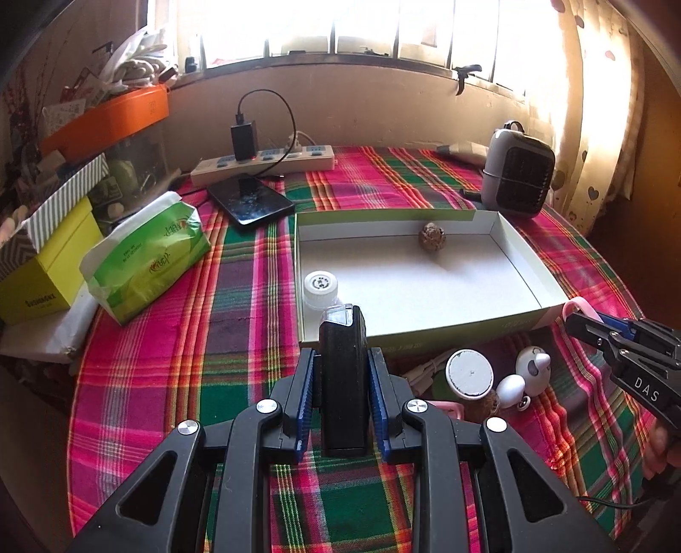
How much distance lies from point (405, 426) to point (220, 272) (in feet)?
0.74

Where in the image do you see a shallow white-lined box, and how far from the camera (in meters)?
(426, 285), 0.231 meters

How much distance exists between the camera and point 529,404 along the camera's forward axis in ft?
0.49

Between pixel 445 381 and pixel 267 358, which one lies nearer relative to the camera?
pixel 445 381

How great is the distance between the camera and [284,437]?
0.222 ft

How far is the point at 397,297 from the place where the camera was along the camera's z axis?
22.1cm

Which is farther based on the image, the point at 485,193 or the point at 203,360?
the point at 485,193

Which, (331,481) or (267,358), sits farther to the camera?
(267,358)

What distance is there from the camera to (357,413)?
0.301 feet

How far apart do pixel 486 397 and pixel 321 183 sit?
13.70 inches

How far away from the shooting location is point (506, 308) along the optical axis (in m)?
0.21

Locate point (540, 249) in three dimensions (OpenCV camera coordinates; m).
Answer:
(0.281, -0.057, 0.288)

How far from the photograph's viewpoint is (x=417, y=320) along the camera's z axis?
0.20 m

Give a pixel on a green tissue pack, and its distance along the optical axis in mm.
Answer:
(145,264), 198 mm

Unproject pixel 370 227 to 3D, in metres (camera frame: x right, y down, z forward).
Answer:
(0.031, -0.065, 0.268)

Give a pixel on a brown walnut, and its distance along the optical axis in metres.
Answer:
[432, 237], 0.247 metres

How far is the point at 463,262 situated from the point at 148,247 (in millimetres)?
323

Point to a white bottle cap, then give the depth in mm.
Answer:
[320, 288], 199 mm

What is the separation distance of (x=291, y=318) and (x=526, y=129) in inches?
27.73

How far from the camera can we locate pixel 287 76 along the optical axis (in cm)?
40.4

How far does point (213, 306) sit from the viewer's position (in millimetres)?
211
